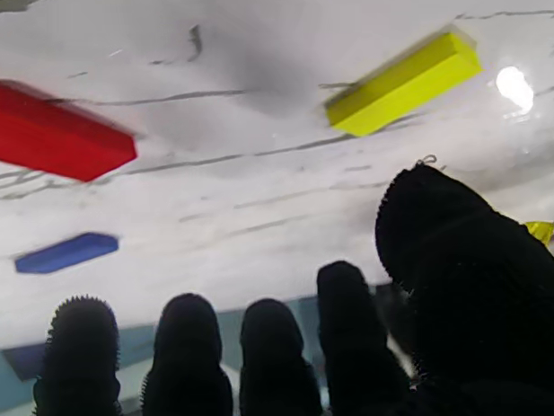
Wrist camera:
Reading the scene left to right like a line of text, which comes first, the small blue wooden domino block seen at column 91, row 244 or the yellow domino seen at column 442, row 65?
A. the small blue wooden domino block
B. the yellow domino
A
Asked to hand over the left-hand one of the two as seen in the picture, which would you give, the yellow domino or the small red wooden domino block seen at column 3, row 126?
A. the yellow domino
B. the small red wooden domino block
B
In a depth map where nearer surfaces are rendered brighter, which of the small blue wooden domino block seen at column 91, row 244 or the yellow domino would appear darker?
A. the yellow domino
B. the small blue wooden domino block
B
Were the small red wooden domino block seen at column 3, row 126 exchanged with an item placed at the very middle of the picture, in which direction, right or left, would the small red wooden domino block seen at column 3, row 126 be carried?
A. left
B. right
B
